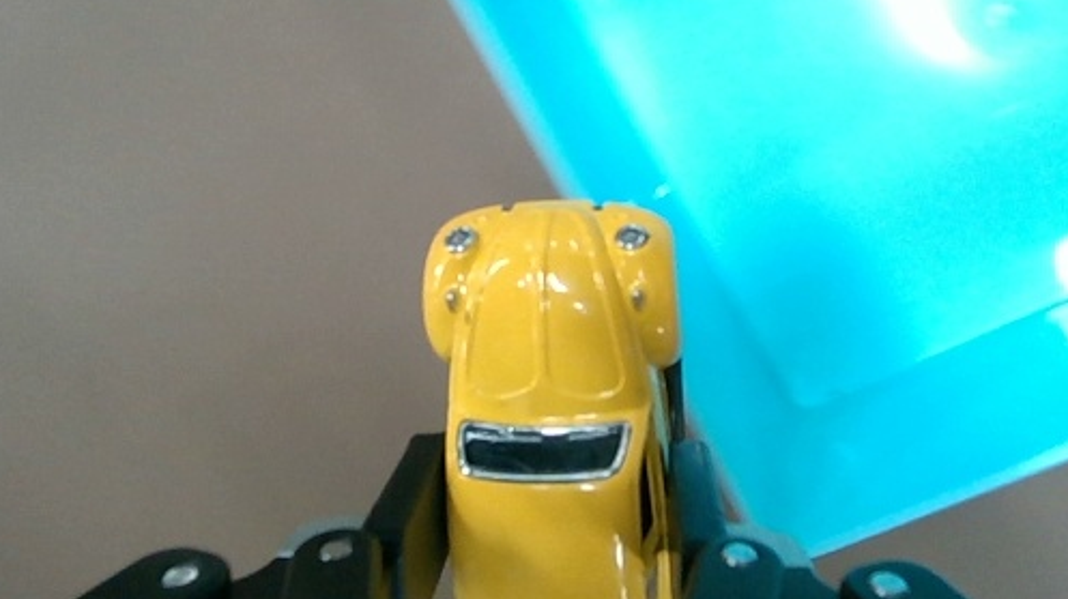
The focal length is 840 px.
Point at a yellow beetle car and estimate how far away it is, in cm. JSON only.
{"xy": [546, 460], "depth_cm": 13.8}
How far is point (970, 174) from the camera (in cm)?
33.6
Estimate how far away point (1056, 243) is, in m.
0.332
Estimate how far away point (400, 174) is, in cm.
39.6
